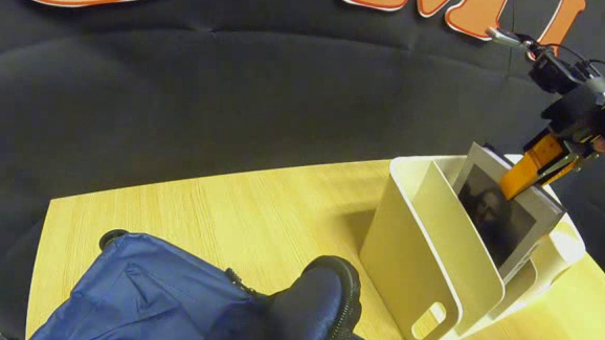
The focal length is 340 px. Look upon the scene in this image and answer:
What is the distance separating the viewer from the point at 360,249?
1.704 ft

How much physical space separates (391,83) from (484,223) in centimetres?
31.6

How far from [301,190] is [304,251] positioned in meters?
0.15

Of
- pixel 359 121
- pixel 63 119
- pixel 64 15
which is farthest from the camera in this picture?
pixel 359 121

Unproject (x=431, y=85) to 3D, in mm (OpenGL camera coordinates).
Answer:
(249, 195, -602)

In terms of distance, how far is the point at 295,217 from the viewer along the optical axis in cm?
57.1

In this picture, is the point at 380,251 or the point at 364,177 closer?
the point at 380,251

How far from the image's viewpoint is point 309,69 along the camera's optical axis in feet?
1.66

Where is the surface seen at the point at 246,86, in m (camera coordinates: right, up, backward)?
(-0.083, 0.148, -0.496)

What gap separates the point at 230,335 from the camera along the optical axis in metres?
0.29

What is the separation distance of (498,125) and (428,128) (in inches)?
8.15

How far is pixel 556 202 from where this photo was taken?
1.030 feet

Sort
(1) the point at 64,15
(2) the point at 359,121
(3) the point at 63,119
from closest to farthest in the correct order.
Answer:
(1) the point at 64,15
(3) the point at 63,119
(2) the point at 359,121

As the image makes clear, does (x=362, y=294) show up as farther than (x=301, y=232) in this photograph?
No

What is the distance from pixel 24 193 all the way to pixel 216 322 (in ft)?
1.52

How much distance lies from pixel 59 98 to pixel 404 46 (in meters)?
0.54

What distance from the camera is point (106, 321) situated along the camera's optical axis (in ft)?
0.84

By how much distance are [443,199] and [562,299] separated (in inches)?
15.40

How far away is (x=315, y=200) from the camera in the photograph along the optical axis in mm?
611

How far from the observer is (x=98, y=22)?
34.1 centimetres

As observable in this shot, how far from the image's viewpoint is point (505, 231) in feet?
1.23

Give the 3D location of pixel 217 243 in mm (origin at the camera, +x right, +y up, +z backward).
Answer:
(-133, -128, -498)
